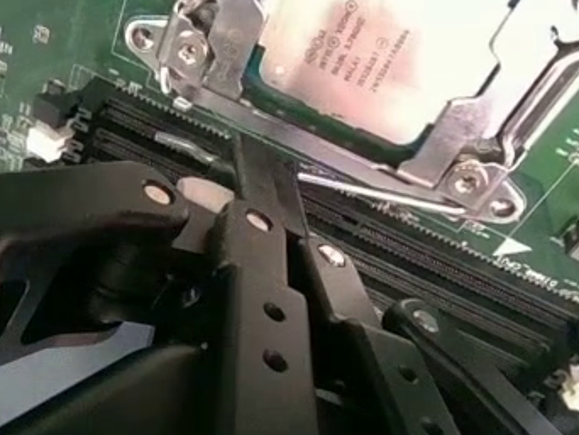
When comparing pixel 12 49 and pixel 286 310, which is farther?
pixel 12 49

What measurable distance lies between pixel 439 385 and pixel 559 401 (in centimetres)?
8.0

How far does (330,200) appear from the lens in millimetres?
174

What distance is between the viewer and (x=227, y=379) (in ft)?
0.257

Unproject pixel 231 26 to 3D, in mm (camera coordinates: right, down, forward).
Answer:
(-13, -42, 146)

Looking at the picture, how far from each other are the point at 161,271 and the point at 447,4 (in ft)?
0.249

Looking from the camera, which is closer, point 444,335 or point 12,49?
point 444,335

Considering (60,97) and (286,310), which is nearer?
(286,310)

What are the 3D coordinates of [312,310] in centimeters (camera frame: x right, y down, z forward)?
(0.4, 1.6, 11.6)

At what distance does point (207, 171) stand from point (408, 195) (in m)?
0.050

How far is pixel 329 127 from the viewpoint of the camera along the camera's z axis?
0.159m

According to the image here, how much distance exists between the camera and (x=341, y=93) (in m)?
0.149

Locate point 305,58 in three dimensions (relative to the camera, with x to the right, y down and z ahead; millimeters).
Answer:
(3, -34, 146)

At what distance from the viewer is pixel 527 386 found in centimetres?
18.7

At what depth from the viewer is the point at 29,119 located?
0.179m

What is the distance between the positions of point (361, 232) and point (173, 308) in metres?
0.075

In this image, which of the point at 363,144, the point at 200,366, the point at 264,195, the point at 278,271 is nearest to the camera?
the point at 200,366

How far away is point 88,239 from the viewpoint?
9.8cm

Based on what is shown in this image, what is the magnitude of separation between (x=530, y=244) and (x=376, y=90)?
0.192 feet

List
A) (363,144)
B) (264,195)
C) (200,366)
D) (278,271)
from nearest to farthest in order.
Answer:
(200,366) → (278,271) → (264,195) → (363,144)

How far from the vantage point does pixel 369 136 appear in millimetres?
158

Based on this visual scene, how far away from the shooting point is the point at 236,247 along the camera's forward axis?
0.112m

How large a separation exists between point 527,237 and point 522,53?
0.051 metres
